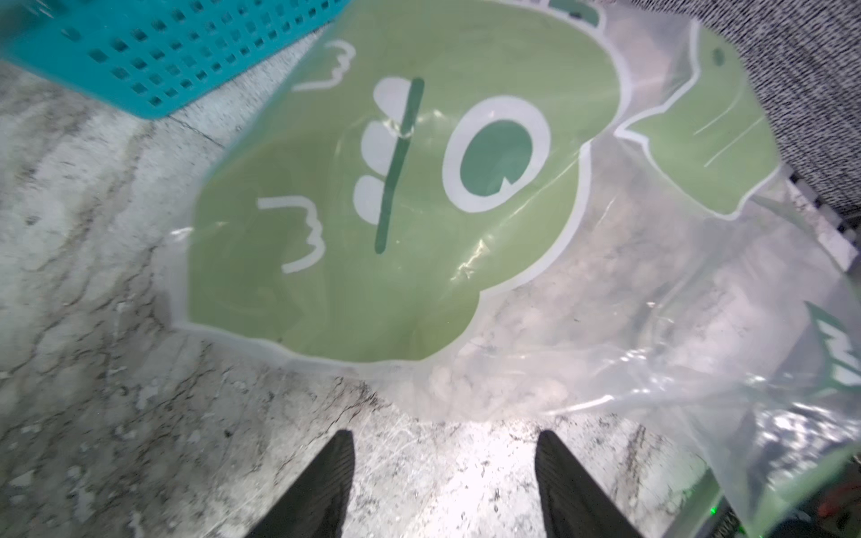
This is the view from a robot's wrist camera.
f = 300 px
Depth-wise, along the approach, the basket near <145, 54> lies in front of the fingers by 13.0 centimeters.
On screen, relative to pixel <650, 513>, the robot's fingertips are higher.
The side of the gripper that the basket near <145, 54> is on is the left.
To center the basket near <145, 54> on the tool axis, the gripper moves 15.8 centimeters left and 11.3 centimeters up.
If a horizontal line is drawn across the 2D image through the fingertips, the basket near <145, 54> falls above it.
